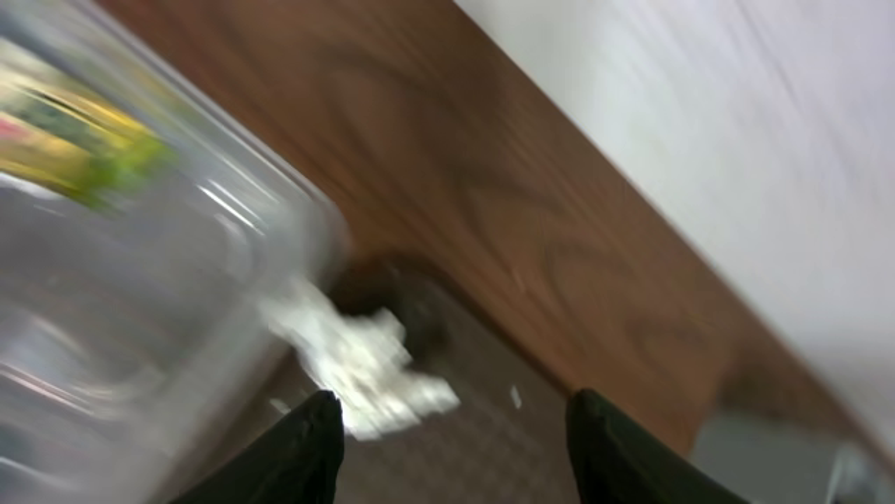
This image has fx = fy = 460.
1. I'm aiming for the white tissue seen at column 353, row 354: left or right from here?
Easy: left.
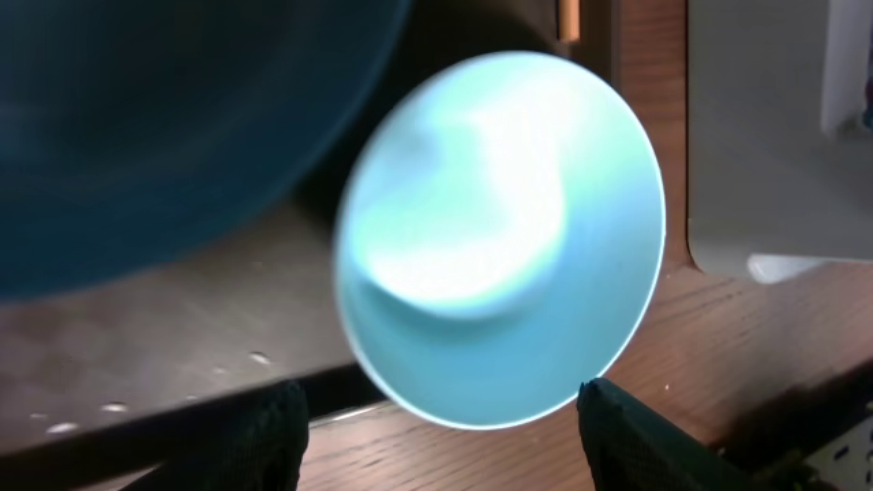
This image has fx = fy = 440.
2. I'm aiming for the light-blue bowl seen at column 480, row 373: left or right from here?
Easy: right.
